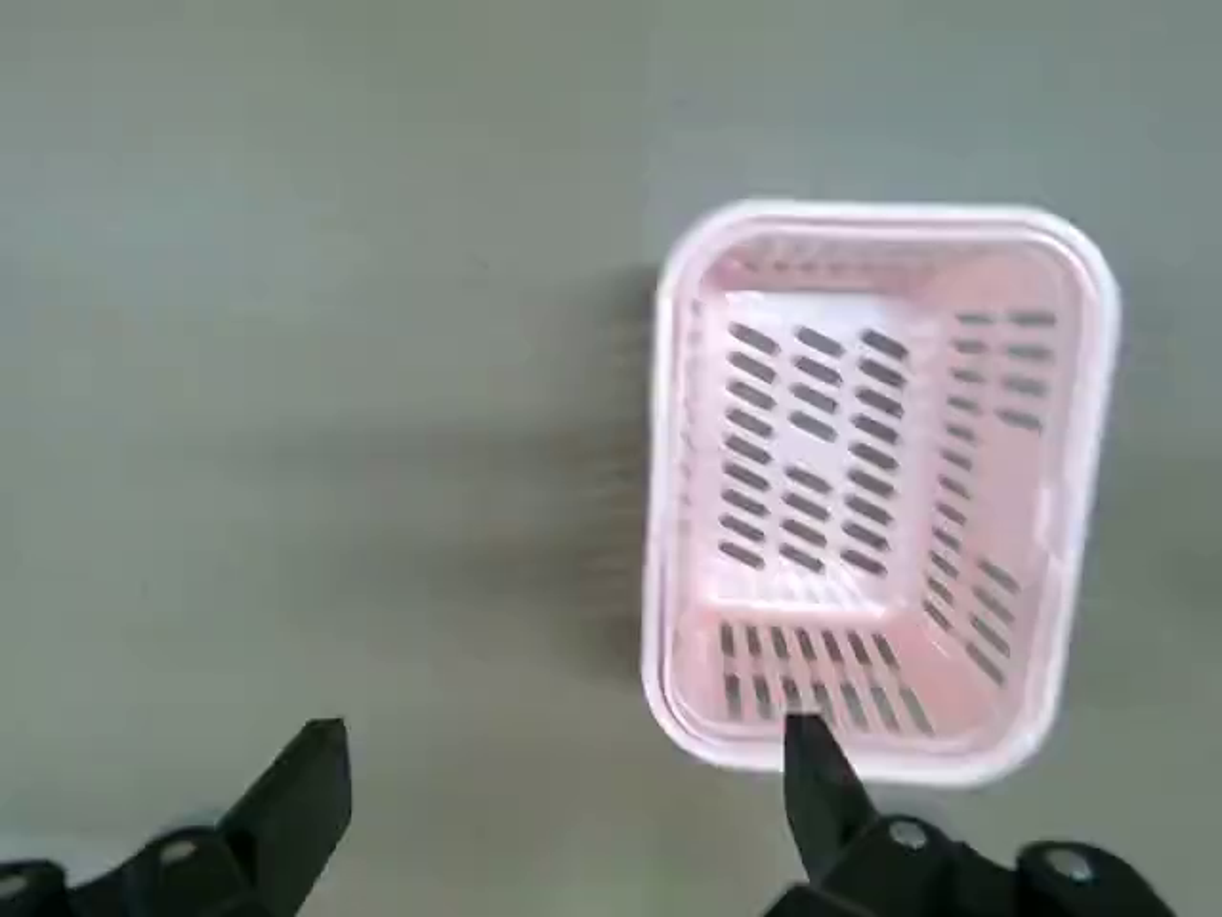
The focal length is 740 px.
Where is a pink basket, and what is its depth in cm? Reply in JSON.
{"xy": [884, 377], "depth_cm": 47.6}
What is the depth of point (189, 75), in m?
0.483
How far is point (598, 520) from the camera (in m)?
0.514
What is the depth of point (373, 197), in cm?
48.8
